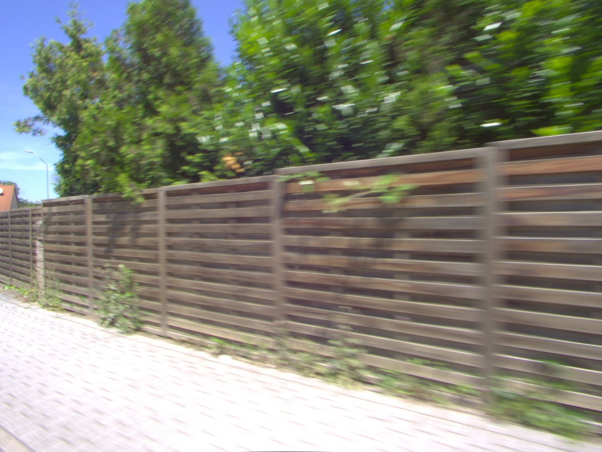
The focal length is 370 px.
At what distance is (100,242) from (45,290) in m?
2.11

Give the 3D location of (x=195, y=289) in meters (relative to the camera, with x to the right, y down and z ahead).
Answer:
(-1.21, 0.70, 4.19)

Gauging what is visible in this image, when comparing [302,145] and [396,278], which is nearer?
[396,278]

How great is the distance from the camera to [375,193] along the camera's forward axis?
301 cm

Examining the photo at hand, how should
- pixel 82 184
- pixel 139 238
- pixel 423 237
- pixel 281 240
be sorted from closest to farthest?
pixel 423 237, pixel 281 240, pixel 139 238, pixel 82 184

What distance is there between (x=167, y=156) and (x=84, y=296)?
9.38ft

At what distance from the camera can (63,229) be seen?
19.6 ft

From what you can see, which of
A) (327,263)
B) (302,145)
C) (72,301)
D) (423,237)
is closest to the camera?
(423,237)

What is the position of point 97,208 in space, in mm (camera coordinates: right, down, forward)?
(-3036, -244, 5384)

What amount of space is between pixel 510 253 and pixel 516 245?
0.06 meters

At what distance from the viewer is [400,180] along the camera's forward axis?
2910 millimetres

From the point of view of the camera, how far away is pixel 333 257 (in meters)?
3.23

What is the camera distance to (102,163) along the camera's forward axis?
16.3ft

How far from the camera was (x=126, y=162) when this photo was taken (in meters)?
4.76

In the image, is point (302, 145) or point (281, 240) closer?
point (281, 240)

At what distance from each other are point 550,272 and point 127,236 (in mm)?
4730

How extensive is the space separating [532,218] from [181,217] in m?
3.44

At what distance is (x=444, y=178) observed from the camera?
2.73 meters

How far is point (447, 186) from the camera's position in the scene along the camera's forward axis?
2.73 m

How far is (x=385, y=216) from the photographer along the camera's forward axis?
2.98 metres

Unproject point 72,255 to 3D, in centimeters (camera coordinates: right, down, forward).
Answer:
(-372, 46, 584)

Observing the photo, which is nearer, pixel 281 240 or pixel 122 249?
pixel 281 240

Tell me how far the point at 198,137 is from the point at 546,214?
3.59 meters
